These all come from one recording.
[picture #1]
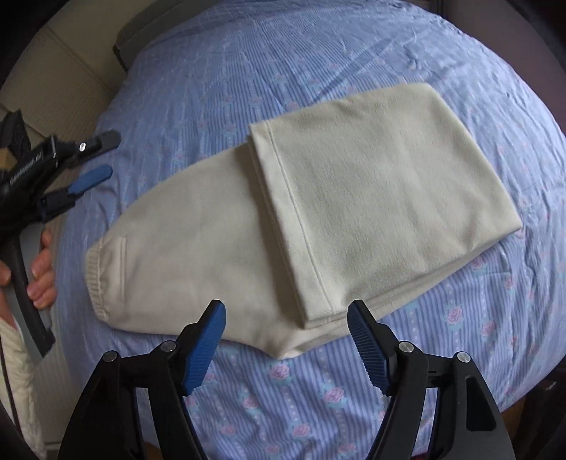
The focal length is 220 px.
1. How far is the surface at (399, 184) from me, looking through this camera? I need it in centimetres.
22.3
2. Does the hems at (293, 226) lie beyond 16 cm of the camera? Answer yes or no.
yes
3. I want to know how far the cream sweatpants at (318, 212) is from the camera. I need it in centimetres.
22.6
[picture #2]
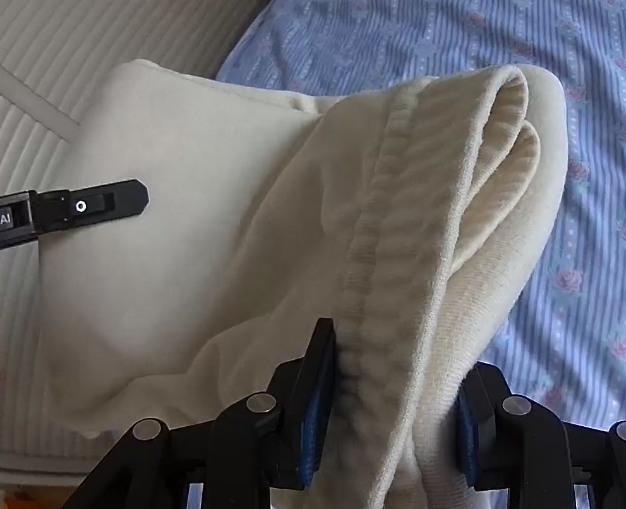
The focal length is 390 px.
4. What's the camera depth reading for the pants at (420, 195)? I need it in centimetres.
9.0
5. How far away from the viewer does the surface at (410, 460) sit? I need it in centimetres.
7.7
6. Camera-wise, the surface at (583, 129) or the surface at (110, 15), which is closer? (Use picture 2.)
surface at (583, 129)
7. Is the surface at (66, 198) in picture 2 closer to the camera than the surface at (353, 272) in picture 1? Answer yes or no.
yes
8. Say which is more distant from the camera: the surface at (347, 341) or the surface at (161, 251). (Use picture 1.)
surface at (161, 251)
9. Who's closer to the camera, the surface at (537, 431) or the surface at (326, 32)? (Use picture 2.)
surface at (537, 431)
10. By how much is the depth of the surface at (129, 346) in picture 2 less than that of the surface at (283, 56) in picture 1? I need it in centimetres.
14.5
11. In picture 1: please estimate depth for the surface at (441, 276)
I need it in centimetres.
19.3
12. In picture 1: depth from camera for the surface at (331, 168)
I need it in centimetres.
23.4
